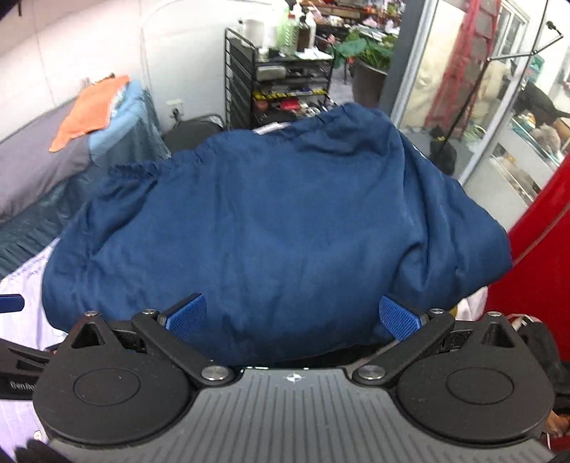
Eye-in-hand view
From the viewpoint of this photo, the garment at x=267, y=221 is 0.239 m away.
The range from the camera to the spot at pixel x=297, y=79 is 0.830 m.
In camera coordinates, the spot at pixel x=318, y=243 has a depth of 0.217 m.
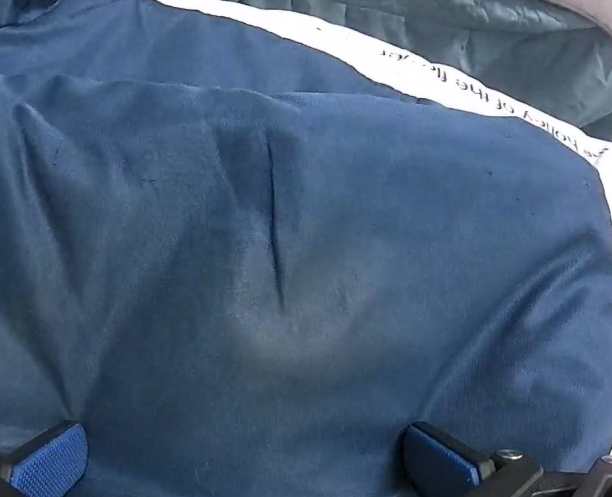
From the viewpoint of this photo, the folded sleeve at x=230, y=250 is 0.119 m away.
The range from the camera to the spot at pixel x=152, y=217 is 0.117 m.
In camera coordinates, the spot at pixel x=471, y=2 has a depth of 0.510 m.
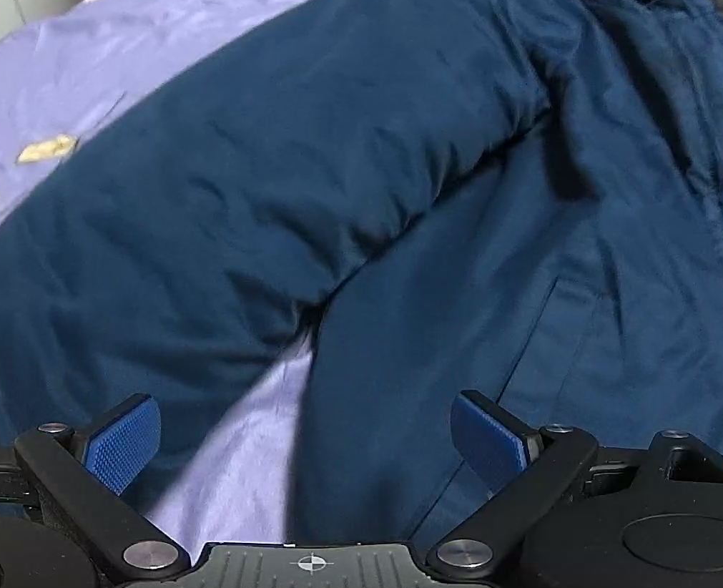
From the viewpoint of this photo, the large navy blue jacket at x=429, y=184 is 0.277 m away.
The range from the camera to the purple flowered sheet at x=58, y=85 is 0.370 m.
In camera coordinates, the spot at pixel x=456, y=271 has a depth of 0.264 m.
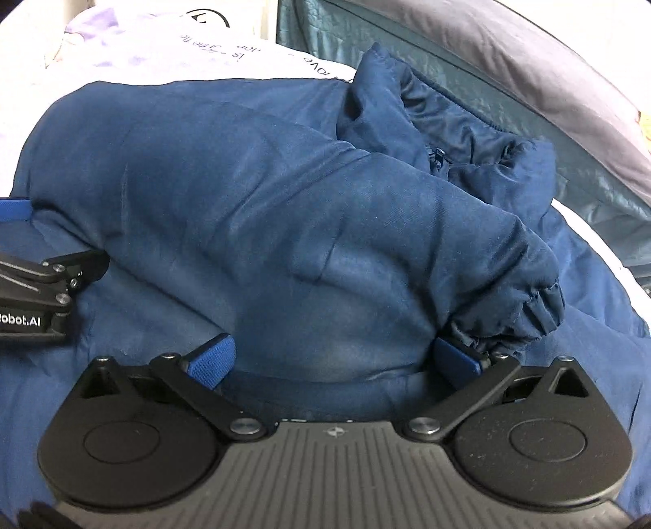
From the viewpoint of this photo, the jacket at x=265, y=203 is 0.110 m away.
The range from the camera to the spot at pixel x=433, y=306 is 0.113 m.
In camera coordinates, the spot at pixel x=521, y=189 has a depth of 0.149 m.
